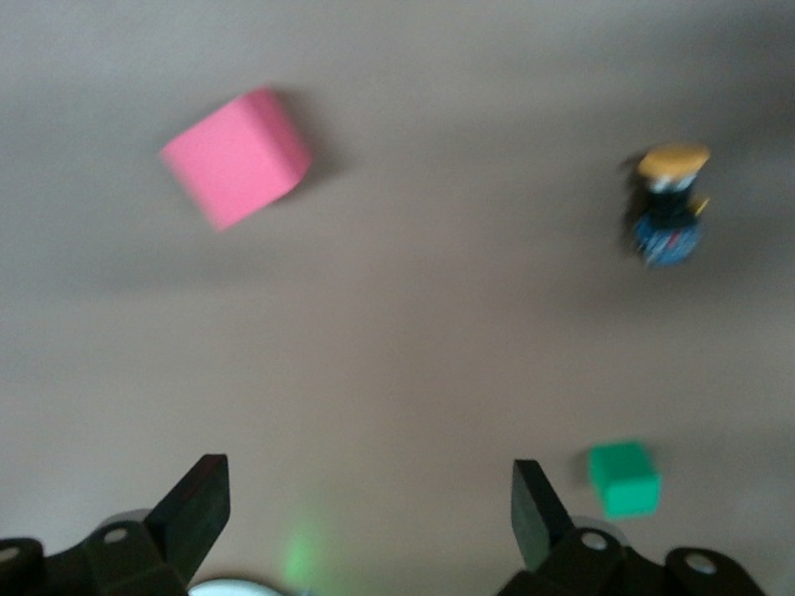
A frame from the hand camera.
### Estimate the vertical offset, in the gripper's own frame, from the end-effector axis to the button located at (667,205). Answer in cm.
up 11.6

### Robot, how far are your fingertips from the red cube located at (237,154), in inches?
8.3

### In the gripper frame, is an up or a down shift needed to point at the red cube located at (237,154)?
up

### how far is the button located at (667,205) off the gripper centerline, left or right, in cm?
right 19.8

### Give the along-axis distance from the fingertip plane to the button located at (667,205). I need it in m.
0.184

